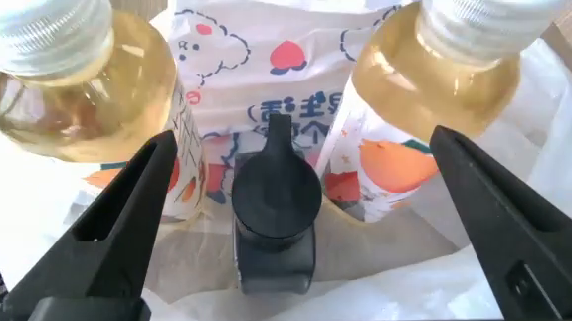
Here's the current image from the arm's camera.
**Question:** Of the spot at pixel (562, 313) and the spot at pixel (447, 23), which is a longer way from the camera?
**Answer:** The spot at pixel (447, 23)

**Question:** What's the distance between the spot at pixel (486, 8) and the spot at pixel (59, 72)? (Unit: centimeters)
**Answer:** About 13.2 cm

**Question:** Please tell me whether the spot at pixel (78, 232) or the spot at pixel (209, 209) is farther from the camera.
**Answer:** The spot at pixel (209, 209)

